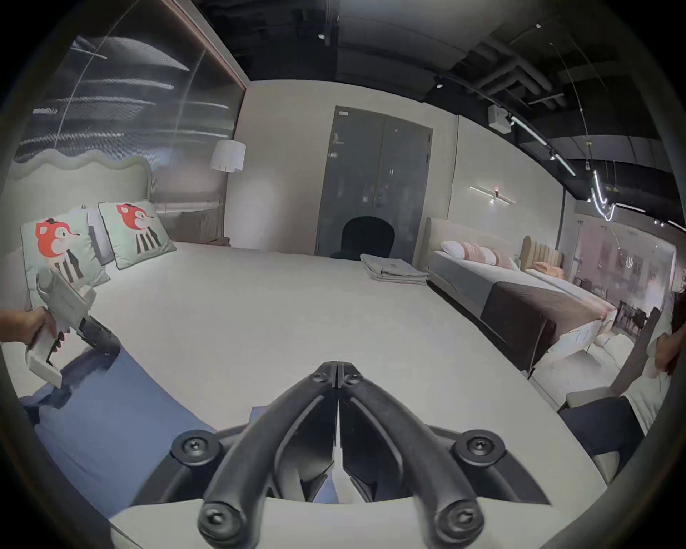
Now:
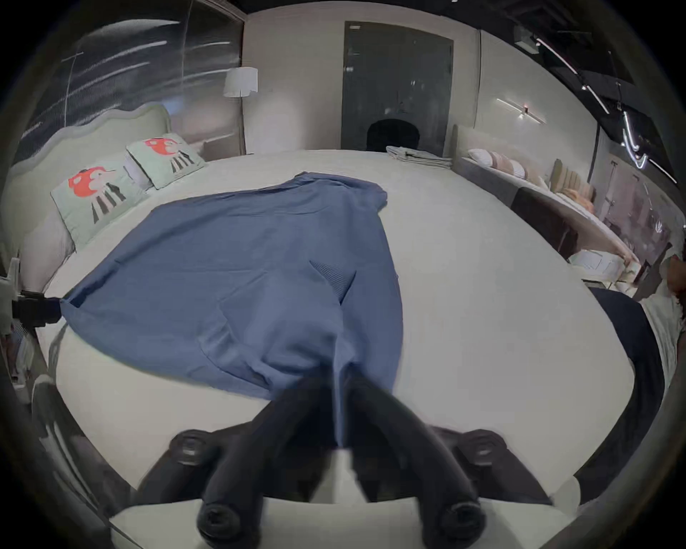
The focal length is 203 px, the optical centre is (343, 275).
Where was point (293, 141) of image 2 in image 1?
[271, 226]
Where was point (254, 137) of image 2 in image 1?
[233, 217]
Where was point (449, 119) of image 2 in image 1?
[423, 212]
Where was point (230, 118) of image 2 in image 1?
[213, 190]
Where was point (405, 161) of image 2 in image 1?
[380, 280]
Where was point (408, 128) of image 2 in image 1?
[384, 225]
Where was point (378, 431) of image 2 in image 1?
on the gripper
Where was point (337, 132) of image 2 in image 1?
[314, 222]
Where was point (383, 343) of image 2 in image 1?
out of view
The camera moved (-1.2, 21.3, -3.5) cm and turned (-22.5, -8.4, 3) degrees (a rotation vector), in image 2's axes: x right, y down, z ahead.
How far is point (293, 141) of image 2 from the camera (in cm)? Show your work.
In image 1: (271, 226)
Lens distortion: too large to triangulate
Estimated depth ≈ 230.0 cm
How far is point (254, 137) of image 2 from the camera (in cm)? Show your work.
In image 1: (233, 217)
Lens distortion: too large to triangulate
Estimated depth ≈ 221.5 cm
